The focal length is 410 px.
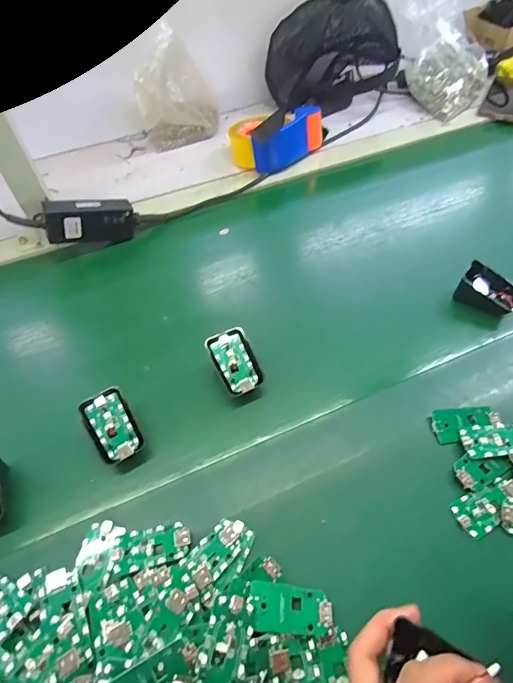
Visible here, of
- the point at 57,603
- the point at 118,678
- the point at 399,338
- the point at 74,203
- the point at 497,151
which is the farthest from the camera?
the point at 497,151

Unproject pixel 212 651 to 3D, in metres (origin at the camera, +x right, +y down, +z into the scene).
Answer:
(-0.030, 0.209, 0.273)

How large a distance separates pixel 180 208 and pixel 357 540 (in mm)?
518

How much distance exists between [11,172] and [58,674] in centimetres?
53.4

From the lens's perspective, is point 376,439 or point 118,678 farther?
point 376,439

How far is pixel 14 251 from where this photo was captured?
584 mm

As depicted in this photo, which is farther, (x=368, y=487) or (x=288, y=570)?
(x=368, y=487)

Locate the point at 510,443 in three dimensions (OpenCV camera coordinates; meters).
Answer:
(0.234, 0.094, 0.374)

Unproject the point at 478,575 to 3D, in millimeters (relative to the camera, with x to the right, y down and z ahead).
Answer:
(179, 188, 327)

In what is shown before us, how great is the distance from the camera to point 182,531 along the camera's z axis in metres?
0.34

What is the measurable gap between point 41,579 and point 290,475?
22.0cm

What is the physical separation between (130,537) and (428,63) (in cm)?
93.1

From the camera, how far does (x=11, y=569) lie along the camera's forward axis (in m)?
0.34

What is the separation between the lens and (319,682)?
29.0 centimetres

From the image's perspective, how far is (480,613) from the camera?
0.32 m

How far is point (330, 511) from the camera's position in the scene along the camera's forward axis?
35.9 cm

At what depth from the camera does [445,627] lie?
1.020 feet

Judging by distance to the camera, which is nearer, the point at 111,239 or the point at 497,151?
the point at 111,239

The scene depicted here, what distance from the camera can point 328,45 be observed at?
0.79 metres

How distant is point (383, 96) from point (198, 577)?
894 millimetres

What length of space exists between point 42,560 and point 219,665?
0.17m

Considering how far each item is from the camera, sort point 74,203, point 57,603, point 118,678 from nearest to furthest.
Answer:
point 118,678
point 57,603
point 74,203

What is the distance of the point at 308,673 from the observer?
0.958 ft
